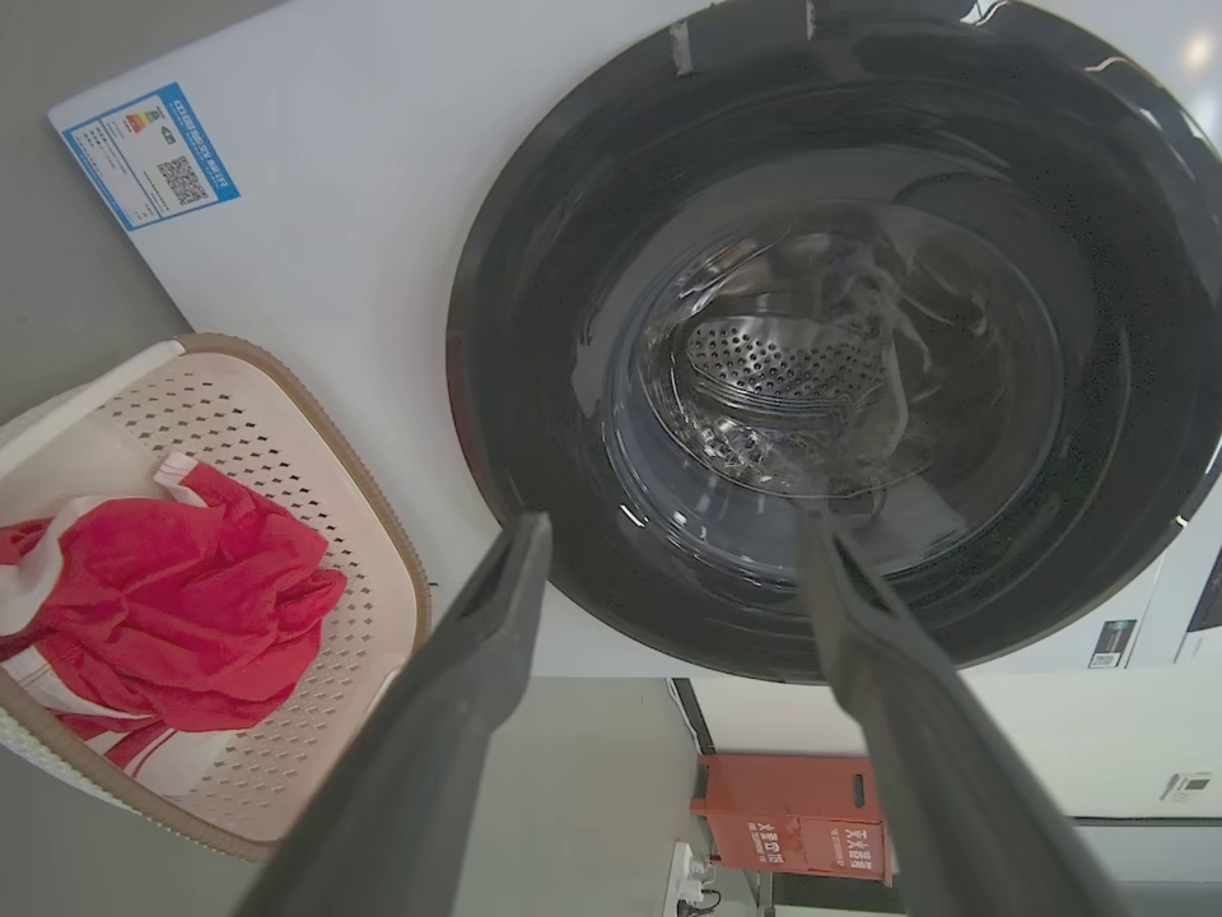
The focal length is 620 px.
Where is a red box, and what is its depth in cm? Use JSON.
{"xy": [793, 814], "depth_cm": 142.1}
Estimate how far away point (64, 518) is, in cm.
34.4
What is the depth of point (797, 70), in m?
0.272
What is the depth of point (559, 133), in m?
0.302
